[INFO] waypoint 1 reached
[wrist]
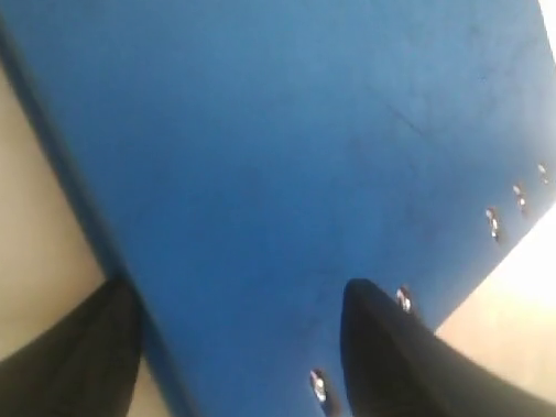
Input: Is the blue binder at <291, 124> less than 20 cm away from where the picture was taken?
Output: Yes.
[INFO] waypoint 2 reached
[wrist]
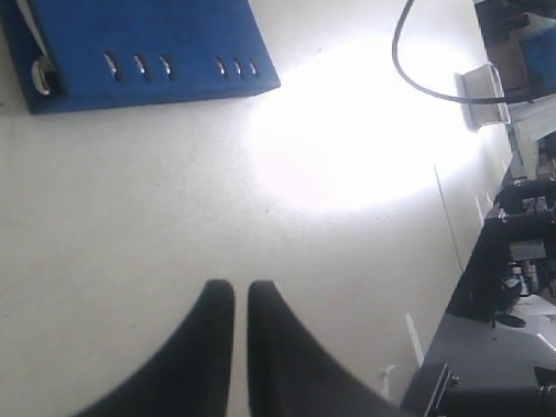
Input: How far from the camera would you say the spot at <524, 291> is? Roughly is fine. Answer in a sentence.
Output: That's 120 cm.
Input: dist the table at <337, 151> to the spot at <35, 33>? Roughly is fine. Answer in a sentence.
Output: I get 31 cm.
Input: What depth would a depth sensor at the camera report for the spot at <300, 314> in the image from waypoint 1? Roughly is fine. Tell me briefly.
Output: Roughly 15 cm.
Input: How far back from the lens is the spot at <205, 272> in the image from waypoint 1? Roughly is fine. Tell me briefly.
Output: Estimated at 13 cm.
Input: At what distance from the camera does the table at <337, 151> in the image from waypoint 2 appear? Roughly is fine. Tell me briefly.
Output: About 48 cm from the camera.
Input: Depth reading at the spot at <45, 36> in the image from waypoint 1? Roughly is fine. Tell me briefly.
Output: Looks like 11 cm.
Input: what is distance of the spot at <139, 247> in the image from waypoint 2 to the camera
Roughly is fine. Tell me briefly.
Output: Looks like 25 cm.
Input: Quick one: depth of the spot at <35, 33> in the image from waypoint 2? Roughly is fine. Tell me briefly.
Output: Maybe 21 cm.
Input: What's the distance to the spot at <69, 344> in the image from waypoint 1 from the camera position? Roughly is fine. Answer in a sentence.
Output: The spot at <69, 344> in the image from waypoint 1 sits about 8 cm away.
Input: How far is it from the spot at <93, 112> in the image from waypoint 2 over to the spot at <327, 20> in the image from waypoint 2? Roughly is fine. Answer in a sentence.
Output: It comes to 35 cm.
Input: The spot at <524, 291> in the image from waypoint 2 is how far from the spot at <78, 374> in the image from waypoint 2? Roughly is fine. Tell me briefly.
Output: Around 117 cm, point to point.
